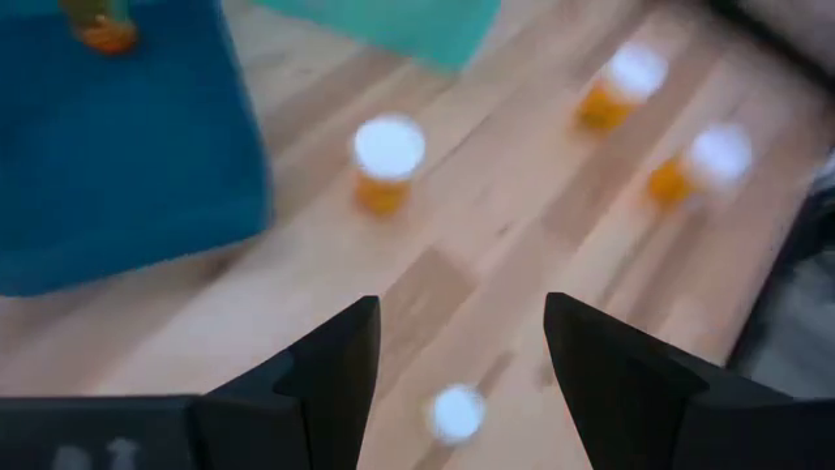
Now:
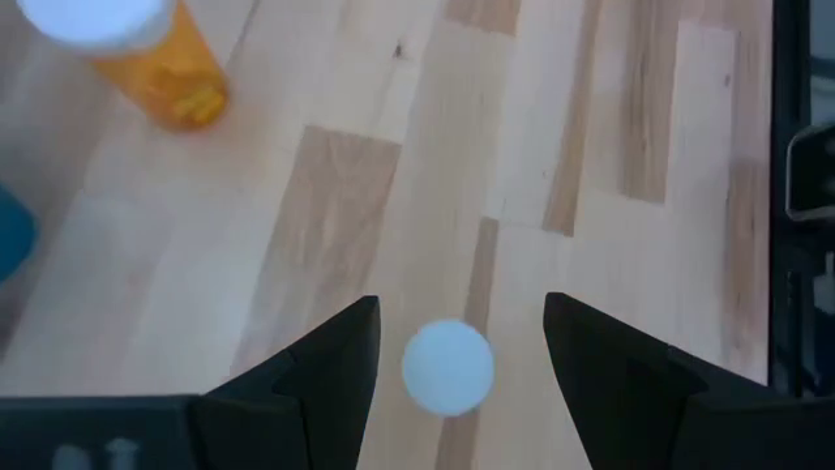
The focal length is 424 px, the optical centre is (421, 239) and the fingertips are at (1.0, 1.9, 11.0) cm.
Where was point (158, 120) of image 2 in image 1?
[359, 201]
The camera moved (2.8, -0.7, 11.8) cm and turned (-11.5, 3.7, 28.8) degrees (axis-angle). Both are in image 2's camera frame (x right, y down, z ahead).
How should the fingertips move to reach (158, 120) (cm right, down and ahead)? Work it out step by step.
In image 1: (359, 201)
Lens distortion: small
Without the rotation = (359, 201) rotated by (11.5, -3.7, -28.8) degrees = (297, 159)
Parallax in x = 297 − 158 = 139 px
Pixels from centre = 297 − 421 = -124 px
Depth = (focal length × move right − pixels from centre × move ahead) / parallax = (424 × 2.8 − (-124) × 11.8) / 139 = (1187.2 − (-1463.2)) / 139 = 2650.4 / 139 = 19.1 cm
Right of the camera ≈ -12.0 cm
Down from the camera ≈ -5.4 cm
Offset = (right, down, depth) − fingertips = (-12.0, -5.4, 19.1) − (1.0, 1.9, 11.0) = (-13.0, -7.3, 8.1) cm
Between the fingers? no
